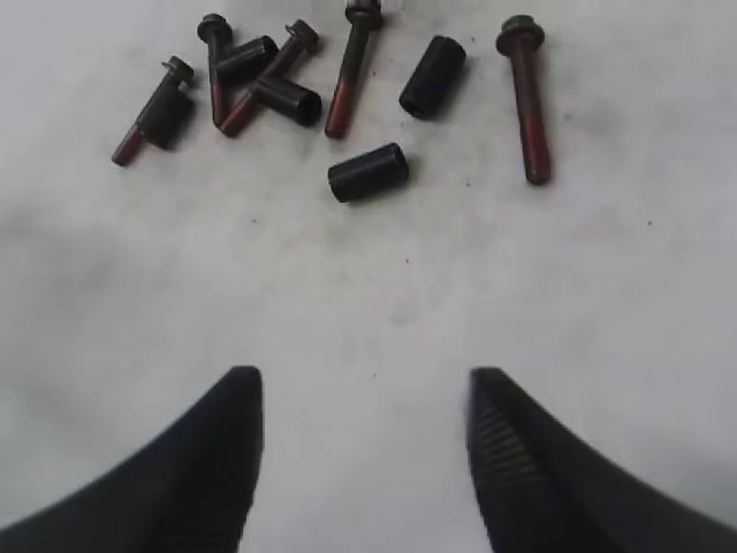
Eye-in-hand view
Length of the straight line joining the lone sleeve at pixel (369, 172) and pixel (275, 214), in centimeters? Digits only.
6.0
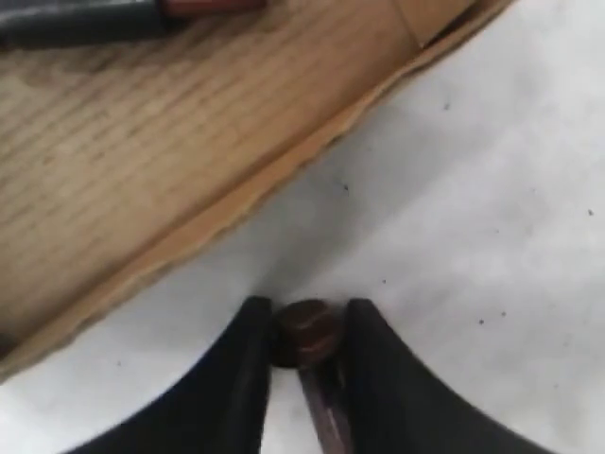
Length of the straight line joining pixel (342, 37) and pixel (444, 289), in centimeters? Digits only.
7.1
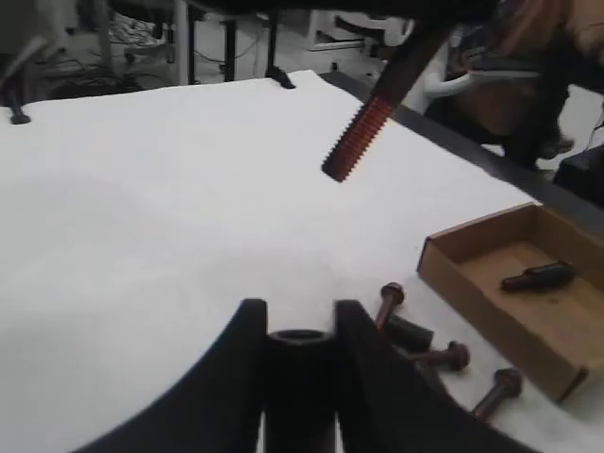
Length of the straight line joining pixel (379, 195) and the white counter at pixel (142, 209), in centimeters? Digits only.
25.5
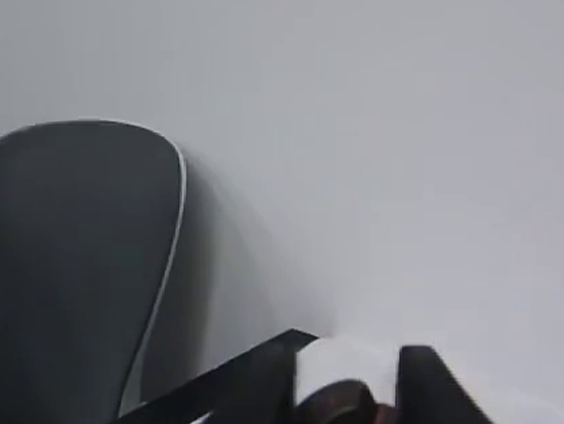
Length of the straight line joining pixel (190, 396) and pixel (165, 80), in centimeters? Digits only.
45.0
